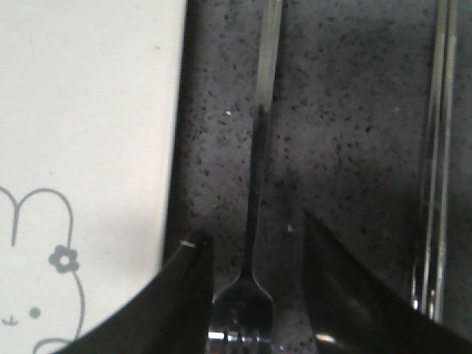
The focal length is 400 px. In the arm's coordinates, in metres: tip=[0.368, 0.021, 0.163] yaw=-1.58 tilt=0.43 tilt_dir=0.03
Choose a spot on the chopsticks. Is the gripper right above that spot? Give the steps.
Chopsticks: at (438, 140)
Where the gripper would land: (264, 234)
Gap right in the picture ≈ 0.073 m
Gap up in the picture ≈ 0.037 m
Picture right, in the arm's axes = (cos(yaw), sin(yaw)) = (cos(-1.58), sin(-1.58)) = (-0.009, -1.000)
Picture up, in the arm's axes = (-sin(yaw), cos(yaw)) = (1.000, -0.009)
Move = gap right × picture right + gap up × picture up = 0.073 × (-0.009, -1.000) + 0.037 × (1.000, -0.009) = (0.036, -0.073) m
Target = tip + move = (0.368, 0.021) + (0.036, -0.073) = (0.404, -0.052) m
Distance to move = √(0.036² + (-0.073)²) = 0.081 m
Lined up (within 0.02 m)? 0.081 ≥ 0.02, so no
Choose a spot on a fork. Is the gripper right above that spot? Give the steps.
Fork: at (258, 165)
Where the gripper would land: (264, 234)
Gap right in the picture ≈ -0.001 m
Gap up in the picture ≈ 0.028 m
Picture right, in the arm's axes = (cos(yaw), sin(yaw)) = (cos(-1.58), sin(-1.58)) = (-0.009, -1.000)
Picture up, in the arm's axes = (-sin(yaw), cos(yaw)) = (1.000, -0.009)
Move = gap right × picture right + gap up × picture up = -0.001 × (-0.009, -1.000) + 0.028 × (1.000, -0.009) = (0.028, 0.001) m
Target = tip + move = (0.368, 0.021) + (0.028, 0.001) = (0.396, 0.022) m
Distance to move = √(0.028² + 0.001²) = 0.028 m
Lined up (within 0.02 m)? 0.028 ≥ 0.02, so no
